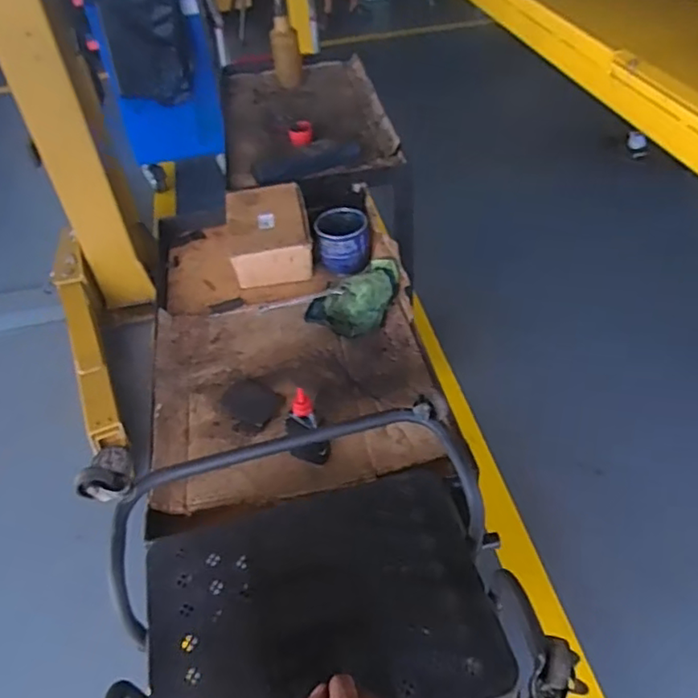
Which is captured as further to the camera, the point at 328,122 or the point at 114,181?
the point at 114,181

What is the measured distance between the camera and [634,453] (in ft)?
8.441

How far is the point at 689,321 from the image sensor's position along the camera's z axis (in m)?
2.476

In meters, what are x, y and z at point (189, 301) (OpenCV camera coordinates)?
(-0.316, -0.093, 1.205)

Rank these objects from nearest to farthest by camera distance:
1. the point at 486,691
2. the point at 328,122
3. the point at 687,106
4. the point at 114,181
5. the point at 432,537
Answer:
the point at 486,691
the point at 432,537
the point at 687,106
the point at 328,122
the point at 114,181

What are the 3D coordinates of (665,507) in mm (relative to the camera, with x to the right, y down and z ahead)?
(1269, 634, 2438)

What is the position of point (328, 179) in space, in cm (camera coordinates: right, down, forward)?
(-5.0, -41.5, 149.1)

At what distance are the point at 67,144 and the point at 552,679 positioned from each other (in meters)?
2.259

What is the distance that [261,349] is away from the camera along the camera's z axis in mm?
1091

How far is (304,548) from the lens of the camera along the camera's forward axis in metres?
0.708

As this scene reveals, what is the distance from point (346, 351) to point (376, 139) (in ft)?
2.837

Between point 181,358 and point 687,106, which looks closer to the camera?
point 181,358

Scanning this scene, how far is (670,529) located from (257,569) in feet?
7.416

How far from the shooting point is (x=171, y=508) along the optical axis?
84.7cm

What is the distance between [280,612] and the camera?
665 mm

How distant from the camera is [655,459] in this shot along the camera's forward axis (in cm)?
250.1

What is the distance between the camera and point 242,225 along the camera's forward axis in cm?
127.8

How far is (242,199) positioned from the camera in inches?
51.82

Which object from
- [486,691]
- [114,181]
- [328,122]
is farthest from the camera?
[114,181]

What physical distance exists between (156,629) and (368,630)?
23.2 cm

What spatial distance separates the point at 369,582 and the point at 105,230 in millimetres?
2113

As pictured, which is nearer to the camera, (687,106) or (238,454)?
(238,454)

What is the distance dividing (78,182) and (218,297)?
54.30 inches
